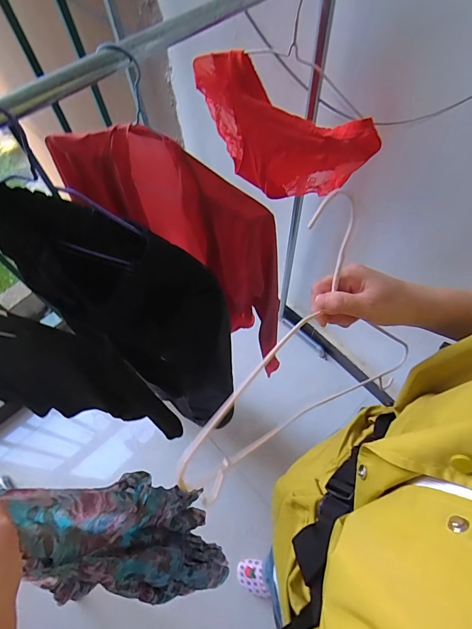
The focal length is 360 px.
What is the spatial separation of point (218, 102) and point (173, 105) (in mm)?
547

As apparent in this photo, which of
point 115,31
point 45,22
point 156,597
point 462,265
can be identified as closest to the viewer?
point 156,597

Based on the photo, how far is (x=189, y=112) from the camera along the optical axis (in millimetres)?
1136

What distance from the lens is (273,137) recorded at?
69.1 centimetres

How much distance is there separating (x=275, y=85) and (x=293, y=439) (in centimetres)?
103.7

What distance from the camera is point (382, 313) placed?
1.128ft

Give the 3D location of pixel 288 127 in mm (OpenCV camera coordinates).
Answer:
(96, -341, 658)

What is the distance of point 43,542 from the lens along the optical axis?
1.053 ft

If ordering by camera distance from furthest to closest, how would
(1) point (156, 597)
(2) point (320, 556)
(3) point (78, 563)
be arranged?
(1) point (156, 597) → (3) point (78, 563) → (2) point (320, 556)

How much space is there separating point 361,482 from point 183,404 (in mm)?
797

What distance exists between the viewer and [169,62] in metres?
1.034

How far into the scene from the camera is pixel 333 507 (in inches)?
13.72

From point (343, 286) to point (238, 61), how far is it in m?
0.488

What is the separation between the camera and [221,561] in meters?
0.908

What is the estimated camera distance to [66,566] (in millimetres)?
360

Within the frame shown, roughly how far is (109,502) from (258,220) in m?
0.418

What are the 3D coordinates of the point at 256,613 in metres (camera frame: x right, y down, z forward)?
(0.059, 0.879, 1.076)

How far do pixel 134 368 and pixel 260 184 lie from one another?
528 mm

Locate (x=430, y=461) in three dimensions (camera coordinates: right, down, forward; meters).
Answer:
(0.121, 0.092, 0.226)

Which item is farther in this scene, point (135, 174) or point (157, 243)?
point (135, 174)

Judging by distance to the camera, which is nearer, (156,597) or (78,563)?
(78,563)

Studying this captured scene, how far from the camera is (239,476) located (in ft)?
4.043

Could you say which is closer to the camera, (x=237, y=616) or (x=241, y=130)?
(x=241, y=130)
